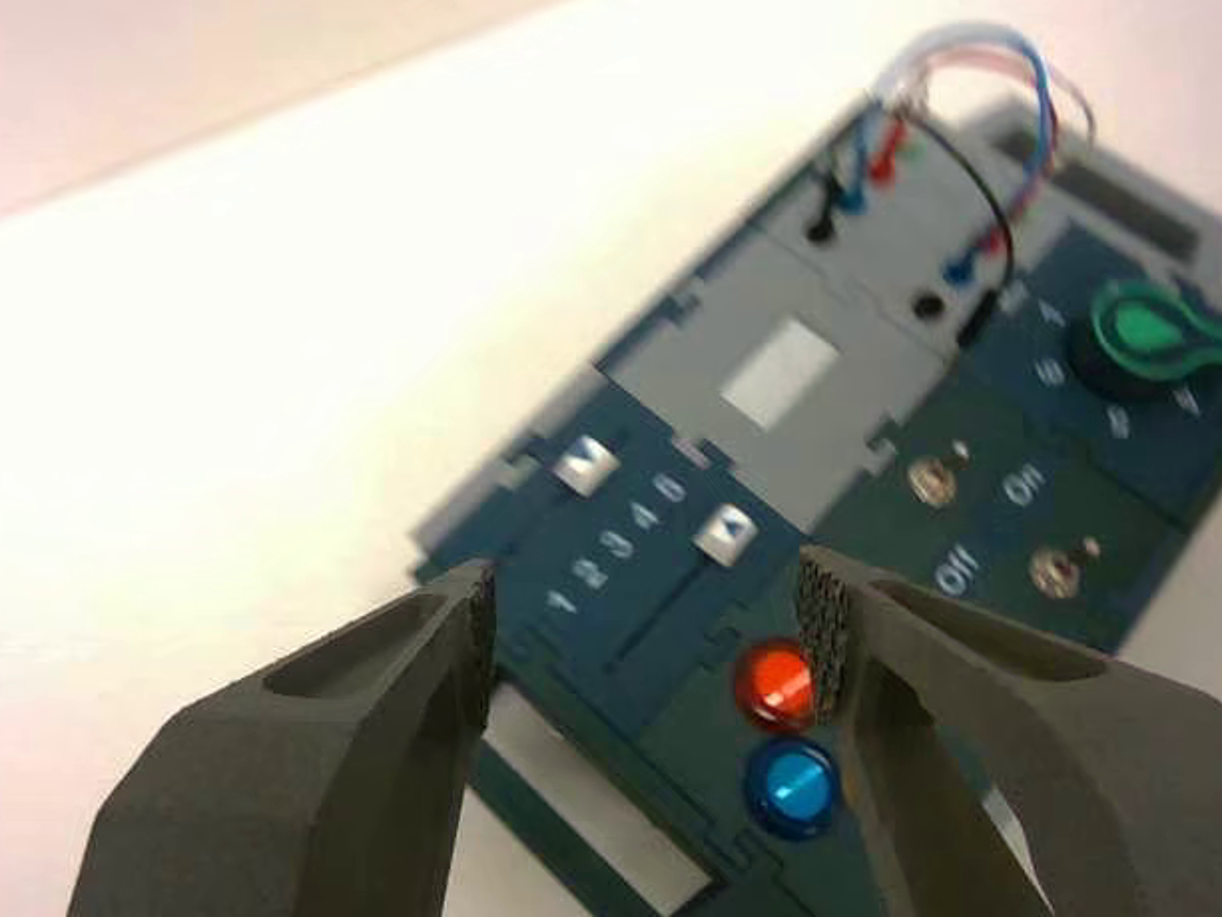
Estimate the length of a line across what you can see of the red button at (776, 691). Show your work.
Real size: about 3.0 cm
Endpoints: (776, 638), (776, 728)
Size in the image = 728 - 638 = 90 px
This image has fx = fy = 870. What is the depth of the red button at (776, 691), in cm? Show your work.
Distance = focal length * real size / size in the image = 870 * 3.0 / 90 = 29.0 cm
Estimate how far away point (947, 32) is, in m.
0.549
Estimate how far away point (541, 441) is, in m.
0.338
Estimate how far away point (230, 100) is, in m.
0.506
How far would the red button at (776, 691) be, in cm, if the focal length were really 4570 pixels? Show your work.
Distance = focal length * real size / size in the image = 4570 * 3.0 / 90 = 152.3 cm
